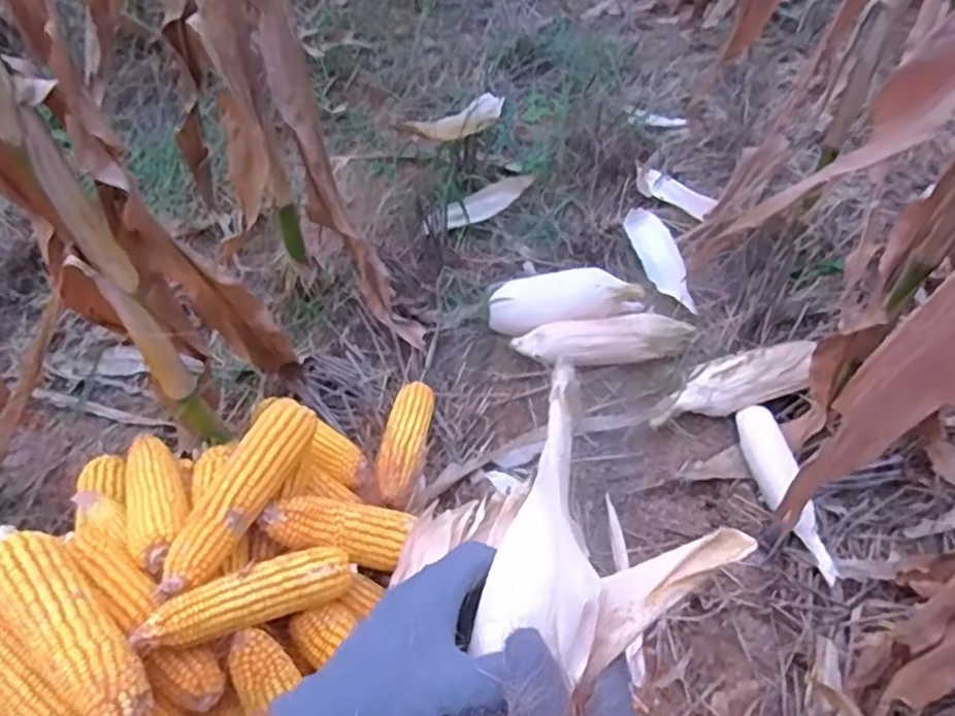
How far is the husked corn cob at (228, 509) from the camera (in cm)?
69.6
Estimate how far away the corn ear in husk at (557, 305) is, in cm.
105.7
